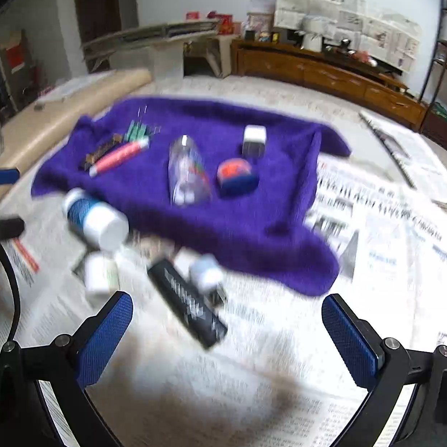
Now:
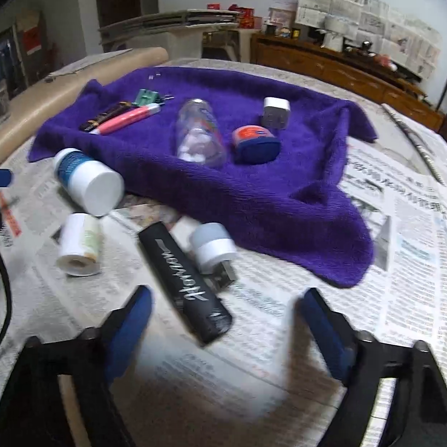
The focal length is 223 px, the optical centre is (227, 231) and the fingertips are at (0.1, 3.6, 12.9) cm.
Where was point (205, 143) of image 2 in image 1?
[194, 183]
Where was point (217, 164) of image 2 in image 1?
[206, 201]
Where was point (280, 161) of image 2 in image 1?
[259, 191]
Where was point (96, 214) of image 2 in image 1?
[109, 251]
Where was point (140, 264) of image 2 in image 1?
[152, 291]
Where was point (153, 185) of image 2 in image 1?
[155, 226]
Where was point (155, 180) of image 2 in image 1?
[155, 221]
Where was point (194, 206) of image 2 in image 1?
[189, 239]
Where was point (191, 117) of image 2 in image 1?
[180, 159]
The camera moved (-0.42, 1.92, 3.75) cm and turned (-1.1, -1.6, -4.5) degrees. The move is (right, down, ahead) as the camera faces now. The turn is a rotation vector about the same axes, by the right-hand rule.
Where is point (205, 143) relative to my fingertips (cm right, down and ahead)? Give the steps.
Match in image 1: (194, 183)
Lens distortion: too large to triangulate
Depth by eye ≈ 16.0 cm
Right of the camera ≈ -1.7 cm
Down from the camera ≈ -6.7 cm
Offset = (right, down, depth) - fingertips = (-1.7, -6.7, 16.0) - (0.1, 3.6, 12.9) = (-1.8, -10.3, 3.1) cm
Is that point where the fingertips would close? no
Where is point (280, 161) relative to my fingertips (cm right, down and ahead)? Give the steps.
Match in image 1: (259, 191)
Lens distortion: too large to triangulate
Depth by eye ≈ 18.1 cm
Right of the camera ≈ 4.5 cm
Down from the camera ≈ -6.0 cm
Offset = (right, down, depth) - fingertips = (4.5, -6.0, 18.1) - (0.1, 3.6, 12.9) = (4.4, -9.6, 5.2) cm
Is that point where the fingertips would close? no
